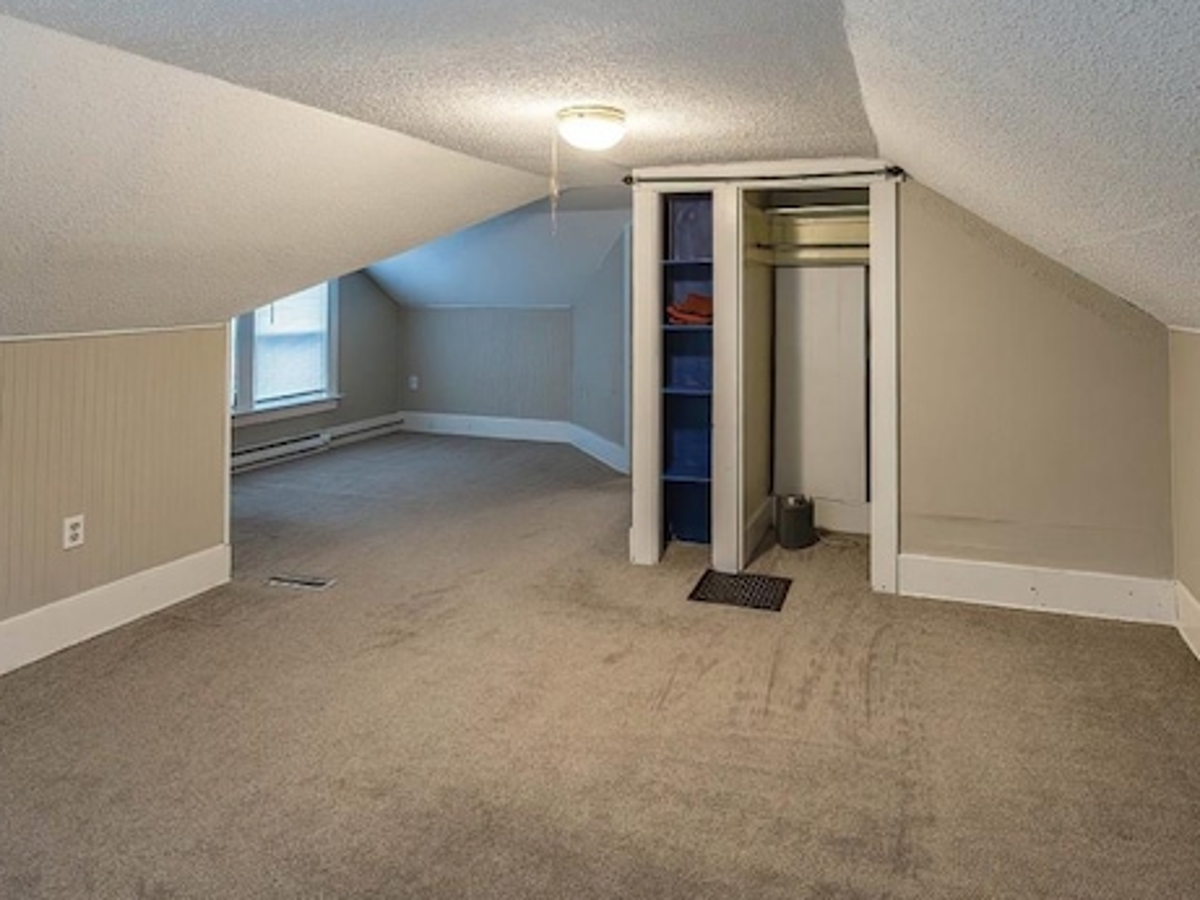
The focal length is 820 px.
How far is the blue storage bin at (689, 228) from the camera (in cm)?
380.3
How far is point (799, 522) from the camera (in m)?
3.96
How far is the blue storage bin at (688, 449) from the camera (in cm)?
396.7
